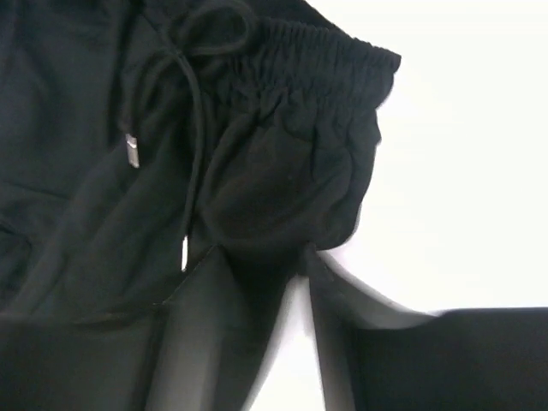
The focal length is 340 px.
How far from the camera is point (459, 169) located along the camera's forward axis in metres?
0.173

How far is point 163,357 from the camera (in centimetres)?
6.5

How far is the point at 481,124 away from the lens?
0.539 feet

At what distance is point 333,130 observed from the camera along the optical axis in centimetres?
16.2

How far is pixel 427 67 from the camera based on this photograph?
168 millimetres

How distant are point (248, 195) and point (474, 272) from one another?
0.421ft

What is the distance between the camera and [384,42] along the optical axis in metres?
0.173

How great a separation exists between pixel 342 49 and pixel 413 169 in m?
0.072

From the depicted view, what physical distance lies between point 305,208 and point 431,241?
80 mm

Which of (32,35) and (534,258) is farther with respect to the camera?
(32,35)

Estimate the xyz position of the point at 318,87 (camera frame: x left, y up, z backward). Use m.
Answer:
(-0.020, 0.057, -0.160)

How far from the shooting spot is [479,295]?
0.597 ft

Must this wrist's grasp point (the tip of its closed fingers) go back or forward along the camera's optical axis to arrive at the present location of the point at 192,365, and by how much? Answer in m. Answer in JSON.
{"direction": "back", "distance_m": 0.063}

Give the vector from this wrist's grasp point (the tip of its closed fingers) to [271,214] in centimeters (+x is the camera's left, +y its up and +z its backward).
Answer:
(-0.3, 1.6, -1.0)

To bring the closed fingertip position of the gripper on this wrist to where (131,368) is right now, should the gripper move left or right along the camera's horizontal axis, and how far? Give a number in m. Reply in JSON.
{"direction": "left", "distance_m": 0.018}

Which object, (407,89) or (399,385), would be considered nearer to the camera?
(399,385)

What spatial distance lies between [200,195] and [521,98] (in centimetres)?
15.9

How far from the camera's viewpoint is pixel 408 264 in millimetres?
194

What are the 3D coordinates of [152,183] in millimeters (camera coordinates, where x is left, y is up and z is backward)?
(67, 13, -184)

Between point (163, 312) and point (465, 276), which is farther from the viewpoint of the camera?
point (465, 276)

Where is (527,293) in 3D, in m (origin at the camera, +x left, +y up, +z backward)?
(-0.130, -0.044, -0.173)

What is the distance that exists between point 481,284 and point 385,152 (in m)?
0.088

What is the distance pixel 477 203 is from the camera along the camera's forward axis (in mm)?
173

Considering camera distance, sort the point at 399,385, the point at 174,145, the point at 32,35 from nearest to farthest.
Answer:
the point at 399,385 → the point at 174,145 → the point at 32,35

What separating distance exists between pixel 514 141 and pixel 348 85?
8.5 centimetres

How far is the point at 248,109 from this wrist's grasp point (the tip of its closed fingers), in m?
0.072

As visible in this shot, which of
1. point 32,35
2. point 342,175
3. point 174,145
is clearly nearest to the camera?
point 342,175
